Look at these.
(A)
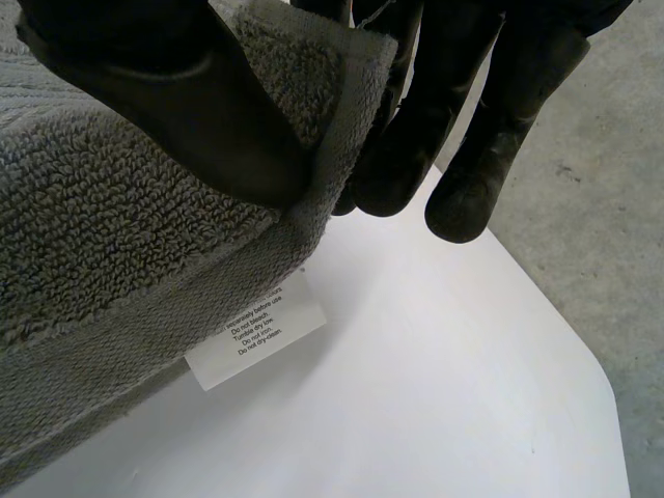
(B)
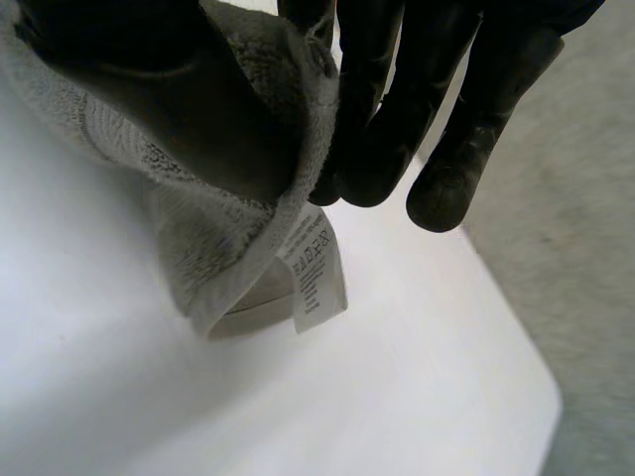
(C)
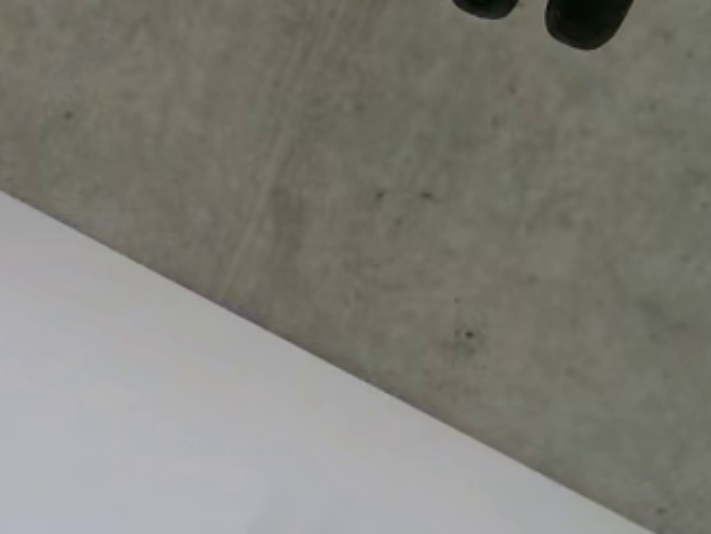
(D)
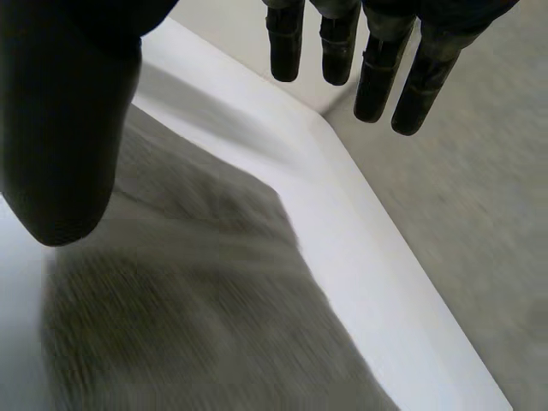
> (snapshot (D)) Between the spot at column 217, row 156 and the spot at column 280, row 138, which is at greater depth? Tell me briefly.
Probably the spot at column 280, row 138.
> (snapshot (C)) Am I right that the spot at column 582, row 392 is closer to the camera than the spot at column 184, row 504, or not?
No.
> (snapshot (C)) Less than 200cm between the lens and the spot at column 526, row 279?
Yes.
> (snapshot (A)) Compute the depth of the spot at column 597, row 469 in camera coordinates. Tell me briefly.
Somewhere near 34.1cm.
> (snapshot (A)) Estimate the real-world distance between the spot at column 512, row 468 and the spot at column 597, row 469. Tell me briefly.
Just about 14.0cm.
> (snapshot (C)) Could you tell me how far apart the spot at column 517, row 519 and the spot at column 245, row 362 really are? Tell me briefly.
Straight line: 23.1cm.
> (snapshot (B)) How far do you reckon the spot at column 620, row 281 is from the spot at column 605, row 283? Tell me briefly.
Around 1.8cm.
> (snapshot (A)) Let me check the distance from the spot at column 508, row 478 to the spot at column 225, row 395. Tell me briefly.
Approximately 19.8cm.
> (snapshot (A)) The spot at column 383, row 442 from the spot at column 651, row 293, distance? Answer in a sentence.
The distance is about 41.5cm.
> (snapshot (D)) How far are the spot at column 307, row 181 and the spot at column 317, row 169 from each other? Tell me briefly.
Somewhere around 7.4cm.
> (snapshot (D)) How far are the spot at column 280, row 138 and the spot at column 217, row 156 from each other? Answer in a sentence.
I get 20.2cm.
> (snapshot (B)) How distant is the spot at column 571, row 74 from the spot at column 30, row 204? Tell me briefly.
Around 65.4cm, point to point.
